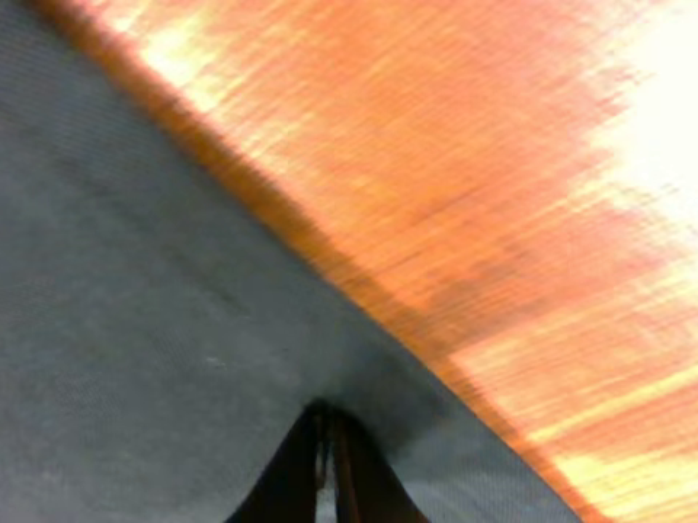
**Question:** Measure how far the spot at (x=67, y=82) and the spot at (x=538, y=41) are from each other. [cm]
**Answer:** Straight line: 6.2 cm.

**Question:** Find the distance between the spot at (x=138, y=227) and the camera. [cm]
**Answer:** Approximately 7.3 cm.

**Question:** Distance of the spot at (x=67, y=82) from the lens? [cm]
**Answer:** Somewhere near 6.2 cm.

**Question:** Check whether the distance from the camera to the spot at (x=538, y=41) is below 10 cm. Write 1 for yes and 0 for no.
**Answer:** 1

